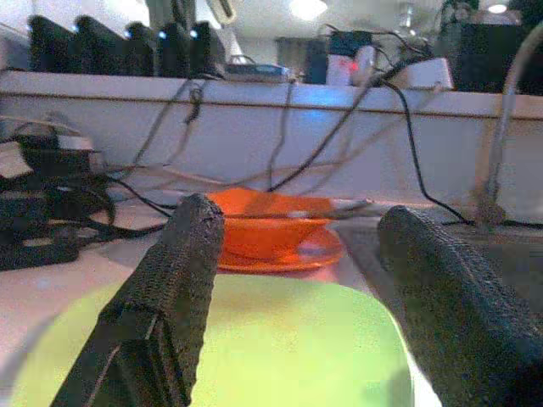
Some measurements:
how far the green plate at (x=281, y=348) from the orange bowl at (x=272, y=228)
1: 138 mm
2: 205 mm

1

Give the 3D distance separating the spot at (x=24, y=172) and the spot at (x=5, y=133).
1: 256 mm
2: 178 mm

2

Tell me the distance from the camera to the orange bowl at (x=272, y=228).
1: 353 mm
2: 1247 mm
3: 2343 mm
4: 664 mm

1

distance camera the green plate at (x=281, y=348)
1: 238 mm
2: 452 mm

1

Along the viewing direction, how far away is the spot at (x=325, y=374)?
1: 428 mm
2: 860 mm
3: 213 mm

3

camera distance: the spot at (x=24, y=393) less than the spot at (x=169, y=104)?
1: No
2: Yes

2

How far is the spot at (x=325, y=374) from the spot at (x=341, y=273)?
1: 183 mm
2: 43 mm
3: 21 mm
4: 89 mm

1

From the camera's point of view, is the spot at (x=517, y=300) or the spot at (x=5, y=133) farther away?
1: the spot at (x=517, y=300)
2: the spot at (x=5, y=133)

2

